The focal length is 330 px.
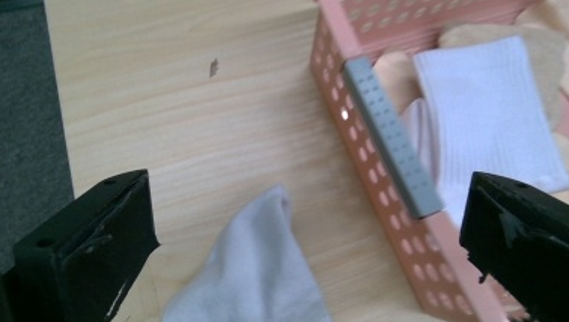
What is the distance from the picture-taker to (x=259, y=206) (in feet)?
0.673

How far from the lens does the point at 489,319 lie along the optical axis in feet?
0.403

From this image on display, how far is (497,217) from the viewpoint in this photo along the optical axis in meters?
0.080

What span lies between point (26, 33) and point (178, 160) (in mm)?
1165

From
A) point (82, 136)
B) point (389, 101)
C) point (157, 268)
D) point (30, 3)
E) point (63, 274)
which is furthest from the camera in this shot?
point (30, 3)

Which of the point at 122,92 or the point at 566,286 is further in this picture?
the point at 122,92

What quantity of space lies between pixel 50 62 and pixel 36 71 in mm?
47

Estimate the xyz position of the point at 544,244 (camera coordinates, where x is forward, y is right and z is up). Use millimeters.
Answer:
(67, 53, -17)

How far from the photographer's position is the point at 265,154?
8.96 inches

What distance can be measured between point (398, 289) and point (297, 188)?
0.296ft

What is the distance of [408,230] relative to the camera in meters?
0.180

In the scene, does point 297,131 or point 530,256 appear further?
point 297,131

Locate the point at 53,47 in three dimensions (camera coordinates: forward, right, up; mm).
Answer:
(245, -176, 87)

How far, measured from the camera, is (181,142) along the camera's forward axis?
22.6 cm

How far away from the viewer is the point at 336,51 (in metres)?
0.195

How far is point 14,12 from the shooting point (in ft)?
3.411

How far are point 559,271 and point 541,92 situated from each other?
0.207 metres

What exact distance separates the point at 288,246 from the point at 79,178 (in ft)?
0.476

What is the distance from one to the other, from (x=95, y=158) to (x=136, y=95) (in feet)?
0.175

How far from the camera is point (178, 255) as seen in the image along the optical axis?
20.2 centimetres

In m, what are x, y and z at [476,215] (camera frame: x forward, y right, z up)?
(0.087, 0.051, -0.015)

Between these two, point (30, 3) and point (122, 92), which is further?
point (30, 3)

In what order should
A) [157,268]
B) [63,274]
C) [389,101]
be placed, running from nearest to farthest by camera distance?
[63,274], [389,101], [157,268]
